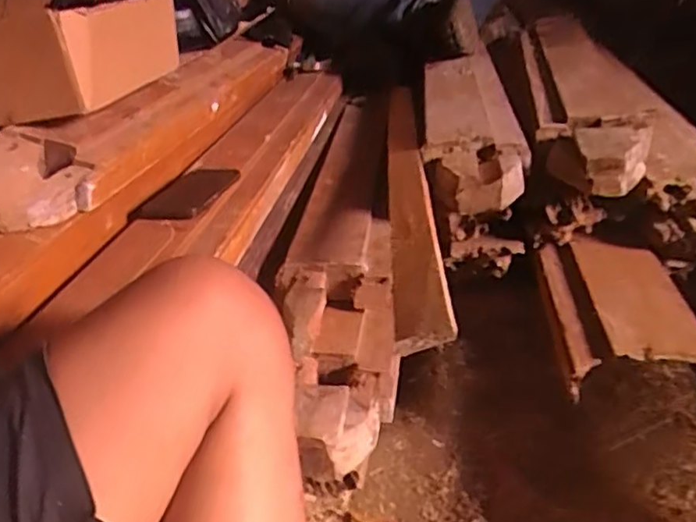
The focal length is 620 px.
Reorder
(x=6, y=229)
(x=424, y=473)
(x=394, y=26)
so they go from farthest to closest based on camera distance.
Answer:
(x=394, y=26) > (x=424, y=473) > (x=6, y=229)

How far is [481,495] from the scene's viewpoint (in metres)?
0.752

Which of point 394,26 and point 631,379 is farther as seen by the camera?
point 394,26

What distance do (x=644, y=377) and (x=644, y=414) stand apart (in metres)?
0.075

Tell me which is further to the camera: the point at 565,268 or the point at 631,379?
the point at 631,379

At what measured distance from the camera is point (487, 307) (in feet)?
3.510

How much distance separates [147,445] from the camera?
0.366 meters

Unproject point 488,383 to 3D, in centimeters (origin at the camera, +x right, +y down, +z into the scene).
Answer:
(20.2, 18.1, 95.6)

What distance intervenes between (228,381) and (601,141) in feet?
2.078

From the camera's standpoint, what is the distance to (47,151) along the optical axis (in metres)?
0.634

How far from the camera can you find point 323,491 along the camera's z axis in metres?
0.597

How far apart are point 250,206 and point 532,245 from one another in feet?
1.287

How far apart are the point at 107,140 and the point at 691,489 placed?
781mm

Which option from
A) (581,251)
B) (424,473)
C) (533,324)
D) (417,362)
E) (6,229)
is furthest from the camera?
(533,324)

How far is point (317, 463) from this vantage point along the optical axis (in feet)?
1.810

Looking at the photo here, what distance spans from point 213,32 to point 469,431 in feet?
2.372

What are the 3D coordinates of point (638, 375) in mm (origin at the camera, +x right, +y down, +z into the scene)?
(410, 165, 957)

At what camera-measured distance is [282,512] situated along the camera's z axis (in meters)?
0.369

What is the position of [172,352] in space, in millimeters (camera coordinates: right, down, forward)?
(-106, 55, 365)

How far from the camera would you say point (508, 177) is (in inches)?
30.17

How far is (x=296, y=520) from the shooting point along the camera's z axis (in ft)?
1.236

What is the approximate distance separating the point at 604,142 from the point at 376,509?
1.721 feet
